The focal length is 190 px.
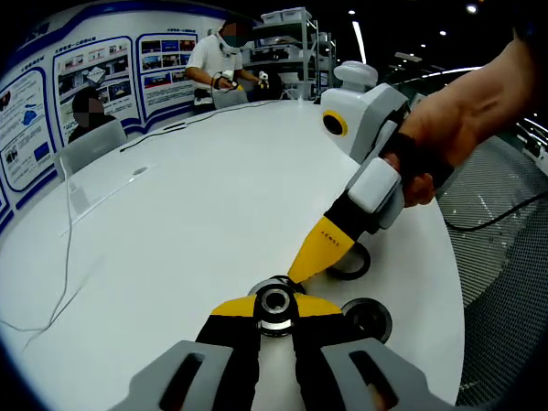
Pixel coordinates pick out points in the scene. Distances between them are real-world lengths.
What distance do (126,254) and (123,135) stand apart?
0.936 metres

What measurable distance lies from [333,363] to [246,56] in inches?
115.36

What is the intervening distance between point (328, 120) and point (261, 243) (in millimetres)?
134

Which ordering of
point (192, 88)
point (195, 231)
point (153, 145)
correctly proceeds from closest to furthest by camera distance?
point (195, 231) < point (153, 145) < point (192, 88)

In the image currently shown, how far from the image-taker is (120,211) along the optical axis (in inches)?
9.66

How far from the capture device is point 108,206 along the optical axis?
26.2 centimetres

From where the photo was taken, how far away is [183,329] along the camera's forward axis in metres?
0.114

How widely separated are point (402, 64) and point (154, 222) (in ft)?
22.477

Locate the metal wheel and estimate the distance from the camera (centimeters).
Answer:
[276, 304], 11.4 centimeters

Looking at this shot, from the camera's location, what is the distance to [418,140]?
0.112 m

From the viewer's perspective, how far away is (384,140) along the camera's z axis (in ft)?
0.389

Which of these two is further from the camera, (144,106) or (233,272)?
(144,106)

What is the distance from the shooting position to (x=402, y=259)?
6.20 inches

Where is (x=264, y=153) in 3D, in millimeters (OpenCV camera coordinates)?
(-19, -110, 398)

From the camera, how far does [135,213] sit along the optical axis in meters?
0.240

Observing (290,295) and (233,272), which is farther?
(233,272)

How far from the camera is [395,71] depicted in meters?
3.994

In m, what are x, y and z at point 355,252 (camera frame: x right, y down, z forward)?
(0.079, 0.045, 0.172)
